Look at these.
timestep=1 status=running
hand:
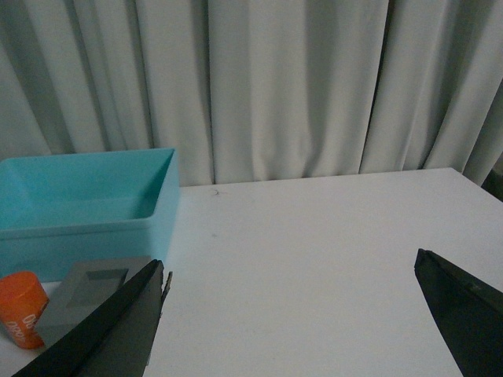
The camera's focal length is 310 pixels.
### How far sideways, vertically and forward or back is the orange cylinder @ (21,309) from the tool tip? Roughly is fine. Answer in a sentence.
From the current fingertip position, the orange cylinder @ (21,309) is reached by moving 10 in left, 8 in down and 6 in forward.

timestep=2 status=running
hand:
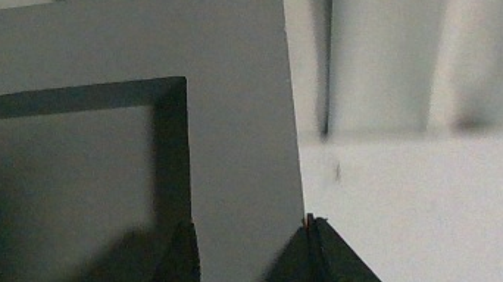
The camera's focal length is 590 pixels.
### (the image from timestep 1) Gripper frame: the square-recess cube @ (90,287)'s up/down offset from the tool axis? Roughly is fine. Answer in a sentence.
In the end effector frame, the vertical misalignment between the approach axis and the square-recess cube @ (90,287) is 8 in down.

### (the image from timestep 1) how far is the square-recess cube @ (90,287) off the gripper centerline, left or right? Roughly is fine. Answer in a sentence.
Seen from the wrist camera, the square-recess cube @ (90,287) is offset from the fingertips by 8 in left.

